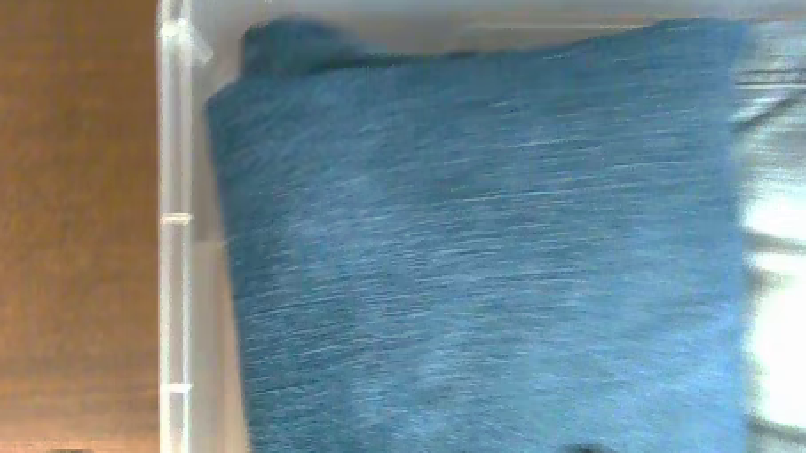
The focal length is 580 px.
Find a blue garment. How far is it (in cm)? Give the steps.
Pixel: (478, 199)
Edges: (236, 308), (740, 304)
Size in pixels = sqrt((740 - 236)^2 + (308 - 304)^2) = 504 px
Actual size ≈ 16.5 cm
Depth = focal length * actual size / size in pixels = 580 * 16.5 / 504 = 19.0 cm
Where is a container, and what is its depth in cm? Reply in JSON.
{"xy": [426, 4], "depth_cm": 20.7}
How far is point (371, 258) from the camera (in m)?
0.18
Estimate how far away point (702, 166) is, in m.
0.18
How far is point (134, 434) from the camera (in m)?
0.31
